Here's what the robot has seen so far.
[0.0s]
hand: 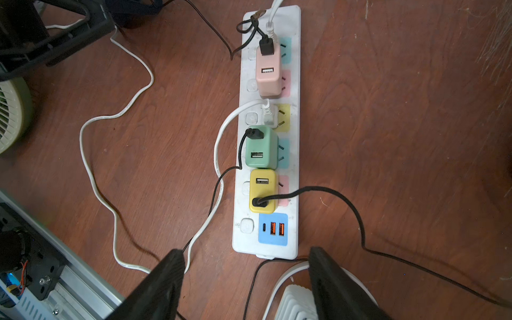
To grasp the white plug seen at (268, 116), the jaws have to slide right.
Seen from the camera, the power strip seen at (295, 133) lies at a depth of 22 cm.
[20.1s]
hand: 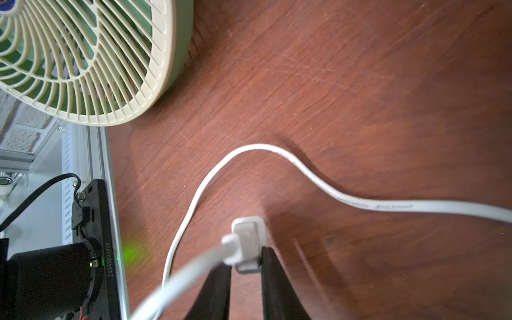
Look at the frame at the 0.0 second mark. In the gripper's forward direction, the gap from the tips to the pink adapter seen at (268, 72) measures 14 cm.
